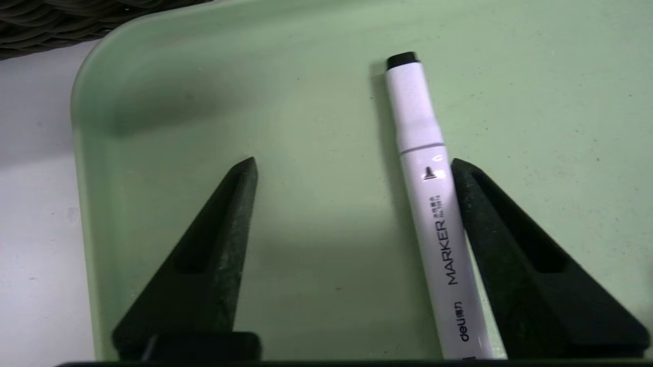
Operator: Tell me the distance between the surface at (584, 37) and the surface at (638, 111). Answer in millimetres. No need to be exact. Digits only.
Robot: 35
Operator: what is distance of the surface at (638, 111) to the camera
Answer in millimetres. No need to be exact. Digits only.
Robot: 126
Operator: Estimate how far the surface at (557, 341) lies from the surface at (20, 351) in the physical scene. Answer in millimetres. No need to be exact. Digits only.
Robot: 170
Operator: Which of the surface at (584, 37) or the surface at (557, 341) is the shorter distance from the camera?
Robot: surface at (557, 341)
